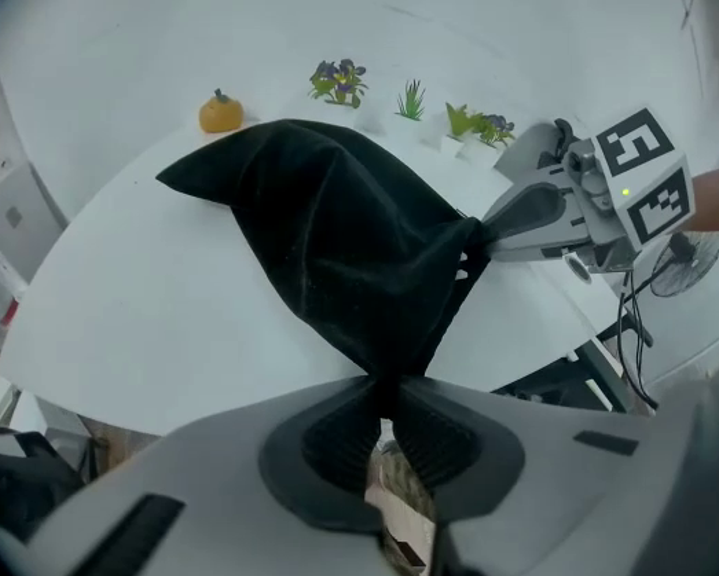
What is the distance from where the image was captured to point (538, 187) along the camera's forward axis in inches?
5.85

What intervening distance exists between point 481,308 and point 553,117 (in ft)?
2.76

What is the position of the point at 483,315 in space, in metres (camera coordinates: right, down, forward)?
(0.111, 0.026, 0.167)

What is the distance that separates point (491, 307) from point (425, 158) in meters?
0.39

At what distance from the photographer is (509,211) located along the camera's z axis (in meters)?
0.18

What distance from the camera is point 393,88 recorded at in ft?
1.25

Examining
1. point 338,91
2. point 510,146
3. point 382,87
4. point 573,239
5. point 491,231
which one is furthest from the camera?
point 510,146

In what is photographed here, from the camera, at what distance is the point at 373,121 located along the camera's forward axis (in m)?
0.45

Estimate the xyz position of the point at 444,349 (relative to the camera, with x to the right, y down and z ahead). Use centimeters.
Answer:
(6.2, 4.7, 14.4)

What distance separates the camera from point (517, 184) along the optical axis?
0.556ft

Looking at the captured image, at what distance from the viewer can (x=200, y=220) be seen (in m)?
0.18

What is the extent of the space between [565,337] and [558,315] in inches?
1.22

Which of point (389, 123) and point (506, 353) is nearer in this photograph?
point (506, 353)

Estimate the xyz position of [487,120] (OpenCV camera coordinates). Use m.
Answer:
(0.311, -0.422, 0.367)

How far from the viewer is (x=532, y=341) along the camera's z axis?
0.16 metres

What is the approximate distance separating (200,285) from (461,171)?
0.52 m

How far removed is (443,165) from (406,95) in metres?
0.19

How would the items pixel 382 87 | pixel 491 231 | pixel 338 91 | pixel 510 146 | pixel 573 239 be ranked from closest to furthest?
pixel 573 239 < pixel 491 231 < pixel 338 91 < pixel 382 87 < pixel 510 146

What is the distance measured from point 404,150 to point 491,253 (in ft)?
1.22

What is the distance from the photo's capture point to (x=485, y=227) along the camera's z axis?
18.5 centimetres

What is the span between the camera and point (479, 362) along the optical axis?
0.14m

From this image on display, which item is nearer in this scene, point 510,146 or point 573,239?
point 573,239

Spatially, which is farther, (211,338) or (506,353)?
(506,353)
